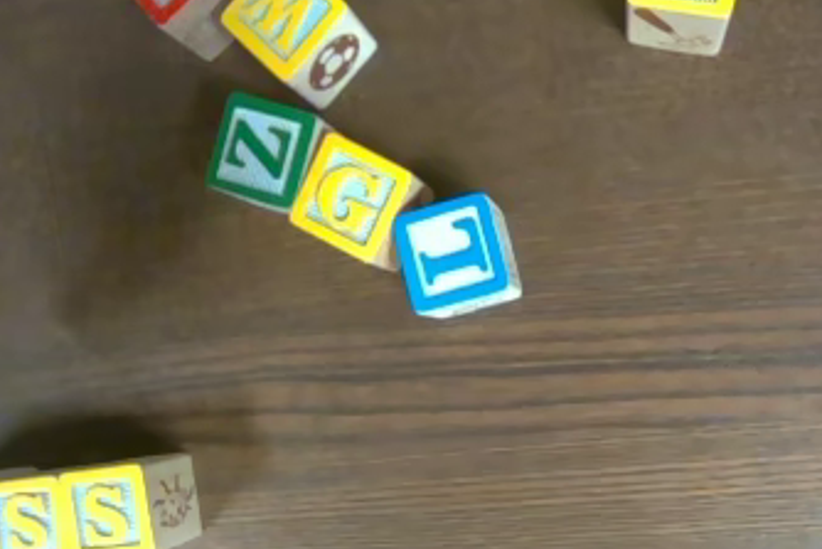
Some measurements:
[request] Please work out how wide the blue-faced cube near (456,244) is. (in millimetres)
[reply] approx. 33 millimetres
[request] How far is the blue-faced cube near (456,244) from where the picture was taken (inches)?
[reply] approx. 9.4 inches
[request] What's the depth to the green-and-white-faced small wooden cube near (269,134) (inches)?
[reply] approx. 9.7 inches
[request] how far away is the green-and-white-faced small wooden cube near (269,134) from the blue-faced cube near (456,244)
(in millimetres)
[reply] approx. 68 millimetres
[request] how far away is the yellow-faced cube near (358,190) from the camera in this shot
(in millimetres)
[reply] approx. 242 millimetres
